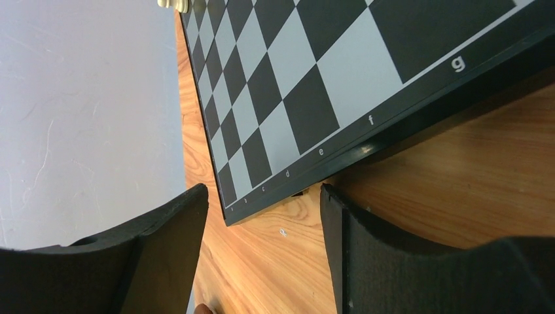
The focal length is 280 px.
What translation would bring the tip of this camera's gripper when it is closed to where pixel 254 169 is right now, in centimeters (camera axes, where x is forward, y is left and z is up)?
(3.6, 0.7, 1.0)

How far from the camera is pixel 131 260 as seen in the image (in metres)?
0.070

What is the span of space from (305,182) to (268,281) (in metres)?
0.123

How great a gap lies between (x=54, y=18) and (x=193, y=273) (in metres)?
0.429

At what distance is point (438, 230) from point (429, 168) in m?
0.022

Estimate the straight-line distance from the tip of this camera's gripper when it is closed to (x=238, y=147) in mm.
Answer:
64

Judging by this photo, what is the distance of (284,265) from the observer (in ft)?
0.653

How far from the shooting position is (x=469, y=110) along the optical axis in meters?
0.078

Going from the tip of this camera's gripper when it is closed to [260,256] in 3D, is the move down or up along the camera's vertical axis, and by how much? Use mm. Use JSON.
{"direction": "down", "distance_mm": 64}

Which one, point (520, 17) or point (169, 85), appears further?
point (169, 85)

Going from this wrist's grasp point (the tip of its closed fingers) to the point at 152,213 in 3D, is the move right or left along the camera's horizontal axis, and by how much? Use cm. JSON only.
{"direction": "left", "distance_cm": 3.8}

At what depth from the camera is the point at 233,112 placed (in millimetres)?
207

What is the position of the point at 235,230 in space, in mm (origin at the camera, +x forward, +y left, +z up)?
(276, 39, -74)

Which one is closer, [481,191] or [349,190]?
[481,191]

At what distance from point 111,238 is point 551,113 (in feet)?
0.398

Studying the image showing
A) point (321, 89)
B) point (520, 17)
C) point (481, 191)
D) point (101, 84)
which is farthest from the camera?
point (101, 84)

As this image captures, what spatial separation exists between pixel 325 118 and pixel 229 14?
0.124 metres

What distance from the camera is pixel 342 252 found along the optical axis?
0.102m

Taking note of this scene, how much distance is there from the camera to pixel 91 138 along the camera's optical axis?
414 mm

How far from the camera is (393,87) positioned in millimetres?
91

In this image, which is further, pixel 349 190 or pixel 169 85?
pixel 169 85

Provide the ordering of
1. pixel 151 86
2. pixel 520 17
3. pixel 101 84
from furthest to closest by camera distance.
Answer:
pixel 151 86, pixel 101 84, pixel 520 17

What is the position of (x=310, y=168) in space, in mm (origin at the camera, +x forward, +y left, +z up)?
(134, -17, -6)

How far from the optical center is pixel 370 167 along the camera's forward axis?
0.409ft

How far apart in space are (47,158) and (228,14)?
1.186 ft

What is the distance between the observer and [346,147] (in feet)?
0.371

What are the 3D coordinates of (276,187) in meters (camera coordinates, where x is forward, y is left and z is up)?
(0.164, -0.001, -0.019)
